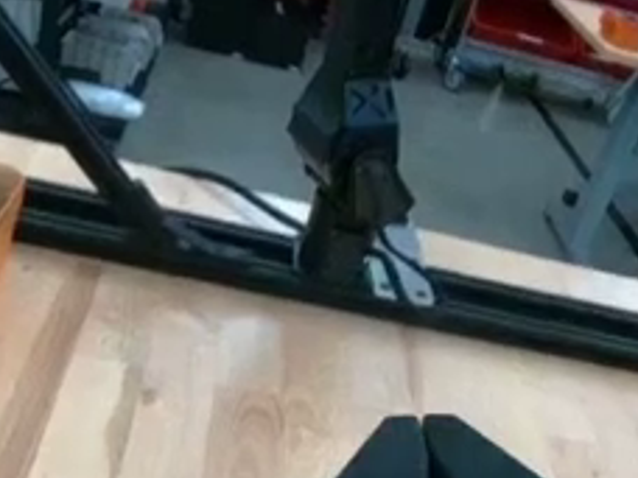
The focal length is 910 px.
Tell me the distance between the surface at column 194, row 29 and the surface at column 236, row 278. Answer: Roughly 338.7 centimeters.
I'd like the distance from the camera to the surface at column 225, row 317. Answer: Estimated at 66.1 centimeters.
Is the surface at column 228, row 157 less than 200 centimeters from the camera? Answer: No
